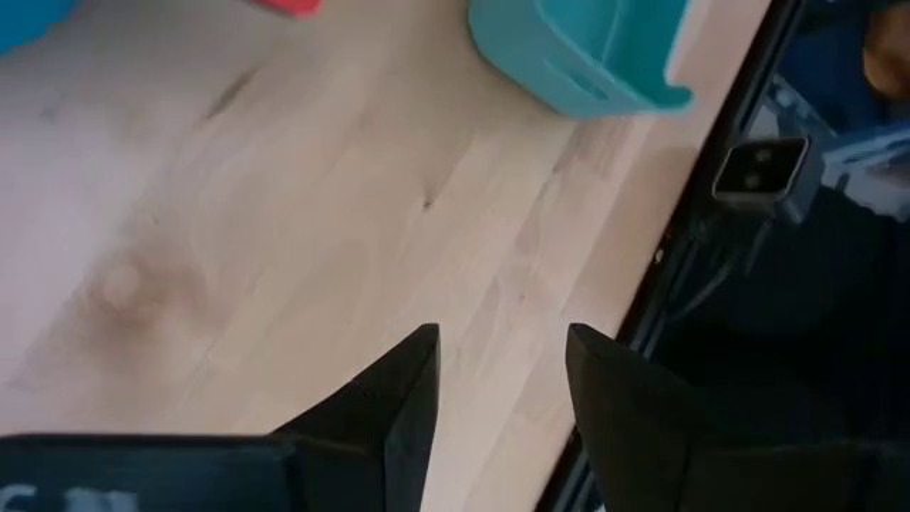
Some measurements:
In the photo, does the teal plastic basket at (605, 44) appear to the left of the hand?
no
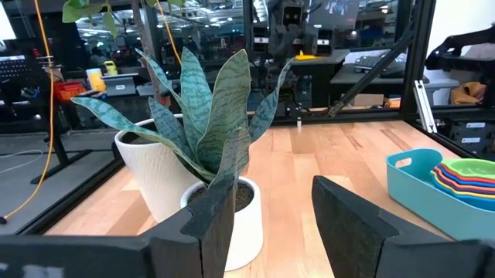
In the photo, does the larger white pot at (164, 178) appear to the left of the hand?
yes
